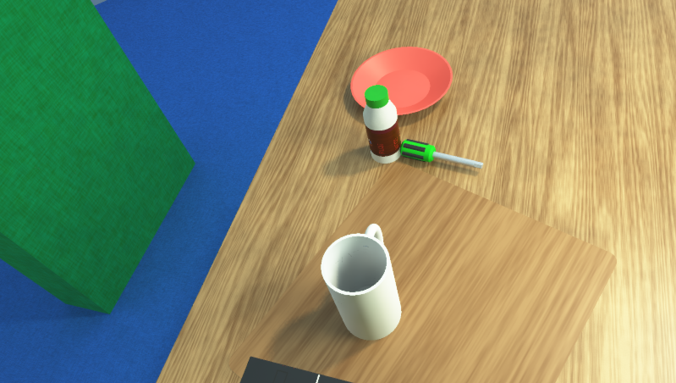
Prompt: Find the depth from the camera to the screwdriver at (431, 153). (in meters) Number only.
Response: 0.678

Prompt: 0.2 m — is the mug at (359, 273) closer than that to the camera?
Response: No

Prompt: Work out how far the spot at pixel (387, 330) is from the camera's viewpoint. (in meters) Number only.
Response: 0.547

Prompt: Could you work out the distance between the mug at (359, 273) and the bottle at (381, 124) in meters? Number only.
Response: 0.199

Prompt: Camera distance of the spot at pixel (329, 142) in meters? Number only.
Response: 0.756

